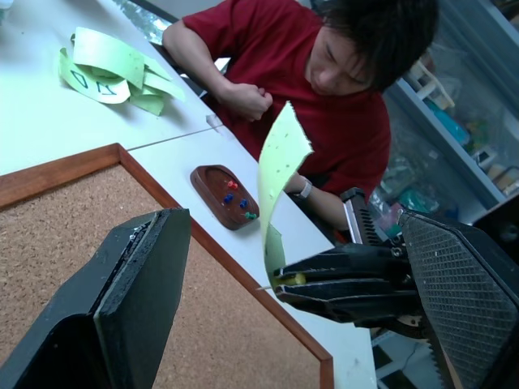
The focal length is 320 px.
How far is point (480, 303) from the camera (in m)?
0.066
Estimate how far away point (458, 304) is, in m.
0.073
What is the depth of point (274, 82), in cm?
77.7
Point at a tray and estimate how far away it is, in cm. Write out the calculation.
Position in the image: (212, 179)
Endpoints: (203, 166), (247, 224)
Apparent size = sqrt((247 - 203)^2 + (224 - 166)^2) = 73 px
True size: about 9.2 cm
Depth = focal length * true size / apparent size = 320 * 9.2 / 73 = 40.3 cm
